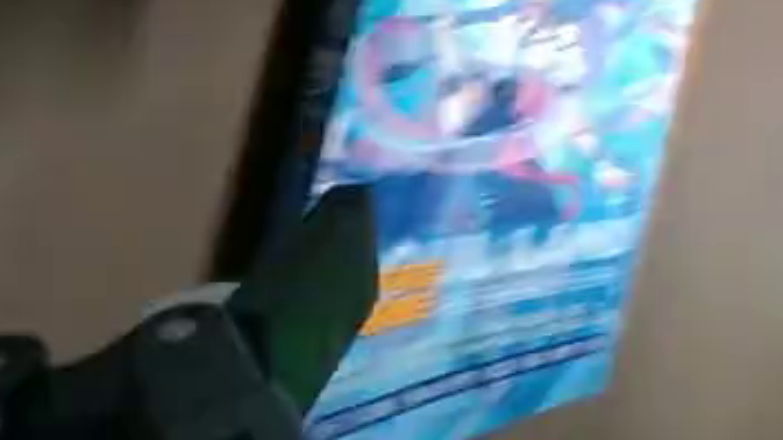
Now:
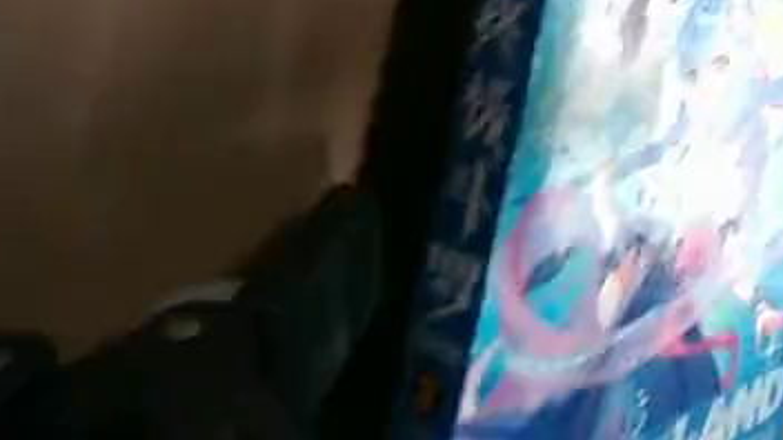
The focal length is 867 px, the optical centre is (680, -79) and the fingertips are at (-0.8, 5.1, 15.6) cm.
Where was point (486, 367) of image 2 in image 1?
[345, 126]
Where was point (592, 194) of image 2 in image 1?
[436, 30]
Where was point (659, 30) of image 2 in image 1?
out of view
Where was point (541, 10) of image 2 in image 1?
out of view
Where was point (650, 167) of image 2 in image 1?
[488, 24]
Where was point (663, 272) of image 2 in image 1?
[502, 107]
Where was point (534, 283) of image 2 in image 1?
[386, 79]
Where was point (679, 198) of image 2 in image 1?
[517, 54]
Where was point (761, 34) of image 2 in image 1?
out of view
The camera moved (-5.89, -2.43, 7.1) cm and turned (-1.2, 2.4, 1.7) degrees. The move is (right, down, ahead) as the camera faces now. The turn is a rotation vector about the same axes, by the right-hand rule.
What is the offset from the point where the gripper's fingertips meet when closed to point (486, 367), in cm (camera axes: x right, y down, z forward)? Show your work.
In image 1: (345, 126)
Lens distortion: small
With the camera's turn undone = (345, 126) rotated by (1.2, -2.4, -1.7) degrees = (310, 121)
Shift in y = 121 - 367 = -246 px
Pixels from centre = 121 - (-79) = 200 px
Depth = (focal length · move down - pixels from centre · move ahead) / shift = (867 · (-2.43) - 200 · 7.1) / (-246) = (-2106.81 - 1420) / (-246) = -3526.81 / (-246) = 14.3 cm
Right of the camera = (x - centre x) · depth / focal length = (486 - 680) · 14.3 / 867 = -3.2 cm
Down from the camera = (y - centre y) · depth / focal length = (367 - (-79)) · 14.3 / 867 = 7.4 cm
Offset = (right, down, depth) - fingertips = (-3.2, 7.4, 14.3) - (-0.8, 5.1, 15.6) = (-2.4, 2.3, -1.3) cm
Would the fingertips close on that exact spot? no
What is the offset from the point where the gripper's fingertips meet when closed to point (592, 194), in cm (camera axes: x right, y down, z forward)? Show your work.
In image 1: (436, 30)
Lens distortion: small
With the camera's turn undone = (436, 30) rotated by (1.2, -2.4, -1.7) degrees = (400, 21)
Shift in x = 400 - 592 = -192 px
Pixels from centre = 400 - 680 = -280 px
Depth = (focal length · move right - pixels from centre · move ahead) / shift = (867 · (-5.89) - (-280) · 7.1) / (-192) = (-5106.63 - (-1988)) / (-192) = -3118.63 / (-192) = 16.2 cm
Right of the camera = (x - centre x) · depth / focal length = (592 - 680) · 16.2 / 867 = -1.6 cm
Down from the camera = (y - centre y) · depth / focal length = (194 - (-79)) · 16.2 / 867 = 5.1 cm
Offset = (right, down, depth) - fingertips = (-1.6, 5.1, 16.2) - (-0.8, 5.1, 15.6) = (-0.8, 0.0, 0.6) cm
Would the fingertips close on that exact spot? maybe
